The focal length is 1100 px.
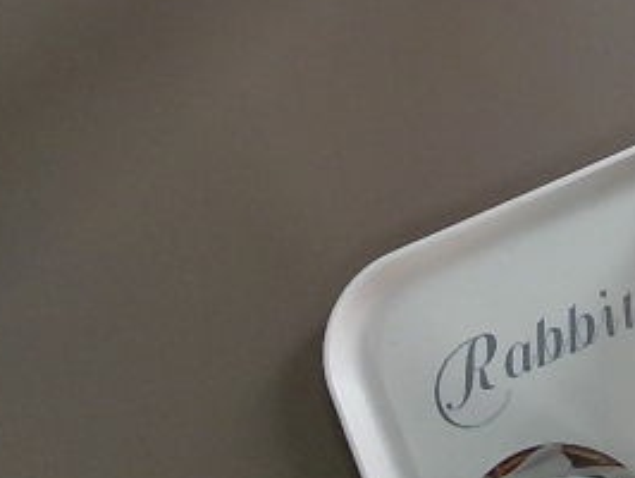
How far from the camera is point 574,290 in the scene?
0.357 m

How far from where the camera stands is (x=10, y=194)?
1.381ft

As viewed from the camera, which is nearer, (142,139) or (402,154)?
(402,154)

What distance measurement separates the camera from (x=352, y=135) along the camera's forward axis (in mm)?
389

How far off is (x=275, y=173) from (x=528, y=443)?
12.9 centimetres

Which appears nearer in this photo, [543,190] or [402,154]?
[543,190]

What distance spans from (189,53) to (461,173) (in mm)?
111

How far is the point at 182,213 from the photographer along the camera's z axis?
0.402m

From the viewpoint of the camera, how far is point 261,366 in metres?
0.384

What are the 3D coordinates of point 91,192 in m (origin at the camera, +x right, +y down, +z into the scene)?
(-0.080, -0.017, 0.412)

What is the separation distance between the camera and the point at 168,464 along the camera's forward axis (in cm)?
38.8

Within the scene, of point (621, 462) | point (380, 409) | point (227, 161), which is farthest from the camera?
point (227, 161)

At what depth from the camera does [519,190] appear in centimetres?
37.0

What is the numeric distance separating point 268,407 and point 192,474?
34mm

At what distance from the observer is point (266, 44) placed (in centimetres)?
40.4

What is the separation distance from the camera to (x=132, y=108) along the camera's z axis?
1.357ft

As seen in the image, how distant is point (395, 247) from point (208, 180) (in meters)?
0.072

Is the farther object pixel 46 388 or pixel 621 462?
pixel 46 388

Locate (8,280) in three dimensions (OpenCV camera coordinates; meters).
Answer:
(-0.110, 0.015, 0.415)

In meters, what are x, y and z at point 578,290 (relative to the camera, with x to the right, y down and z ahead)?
(0.086, 0.017, 0.357)

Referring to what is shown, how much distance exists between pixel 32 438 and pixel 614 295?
20.7 centimetres

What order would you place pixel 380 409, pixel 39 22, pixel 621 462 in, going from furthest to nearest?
1. pixel 39 22
2. pixel 380 409
3. pixel 621 462

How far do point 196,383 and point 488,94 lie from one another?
5.57 inches
